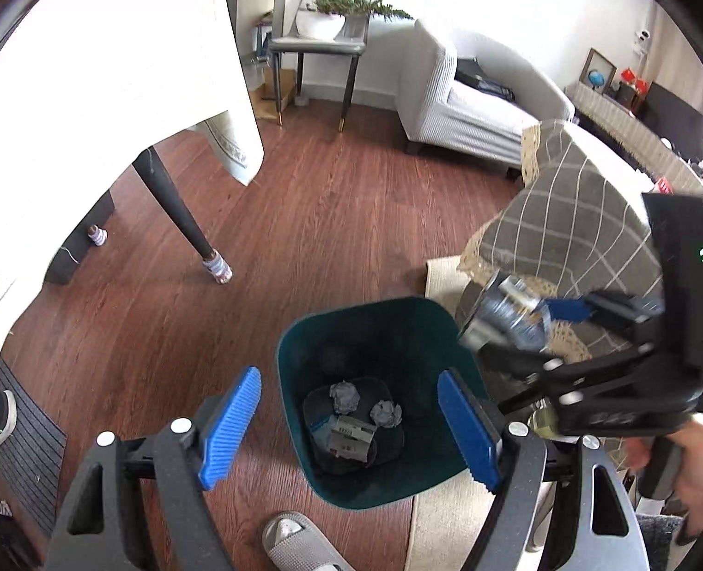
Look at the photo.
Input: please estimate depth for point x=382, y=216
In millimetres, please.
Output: 865mm
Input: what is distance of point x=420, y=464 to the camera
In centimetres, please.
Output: 33.8cm
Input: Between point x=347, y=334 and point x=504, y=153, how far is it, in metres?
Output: 1.115m
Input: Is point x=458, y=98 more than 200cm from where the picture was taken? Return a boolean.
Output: false
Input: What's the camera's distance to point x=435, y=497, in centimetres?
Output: 43.5cm
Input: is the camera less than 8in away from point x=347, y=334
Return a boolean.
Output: false
